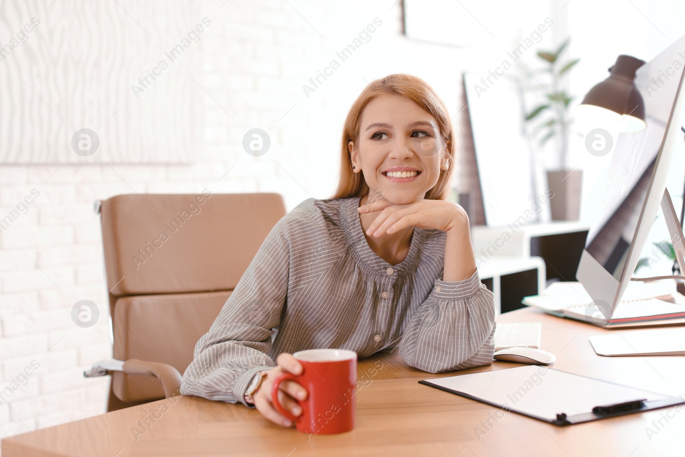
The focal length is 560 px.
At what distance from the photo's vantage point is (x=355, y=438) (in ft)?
2.20

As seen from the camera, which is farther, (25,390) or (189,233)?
(25,390)

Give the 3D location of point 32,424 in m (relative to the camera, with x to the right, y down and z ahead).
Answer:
(-1.14, 0.72, 2.05)

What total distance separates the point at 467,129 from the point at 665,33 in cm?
125

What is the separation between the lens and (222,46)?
2535 millimetres

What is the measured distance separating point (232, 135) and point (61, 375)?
1.24 metres

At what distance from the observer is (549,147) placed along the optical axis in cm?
430

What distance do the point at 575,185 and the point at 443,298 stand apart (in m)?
3.06

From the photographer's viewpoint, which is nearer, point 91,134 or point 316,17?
point 91,134

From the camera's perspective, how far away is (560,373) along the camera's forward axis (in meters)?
0.94

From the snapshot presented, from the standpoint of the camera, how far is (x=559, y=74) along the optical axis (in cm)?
380

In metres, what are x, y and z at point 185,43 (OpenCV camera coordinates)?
(-0.67, -0.79, 2.38)

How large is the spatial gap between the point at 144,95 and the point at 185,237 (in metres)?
1.01

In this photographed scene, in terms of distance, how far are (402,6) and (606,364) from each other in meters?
2.75

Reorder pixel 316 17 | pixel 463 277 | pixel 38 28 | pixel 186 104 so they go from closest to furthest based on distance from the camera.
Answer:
pixel 463 277, pixel 38 28, pixel 186 104, pixel 316 17

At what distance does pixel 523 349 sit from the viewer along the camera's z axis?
107 centimetres

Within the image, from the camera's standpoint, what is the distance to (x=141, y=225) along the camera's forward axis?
4.84 feet

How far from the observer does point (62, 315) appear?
2.13 metres

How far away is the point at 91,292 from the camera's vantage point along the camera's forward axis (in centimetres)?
221

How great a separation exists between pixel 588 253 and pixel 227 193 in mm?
1013

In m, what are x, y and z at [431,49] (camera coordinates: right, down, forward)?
(0.55, -1.12, 3.48)

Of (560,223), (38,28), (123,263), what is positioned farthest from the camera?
(560,223)

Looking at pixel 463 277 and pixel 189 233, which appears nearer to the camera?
pixel 463 277
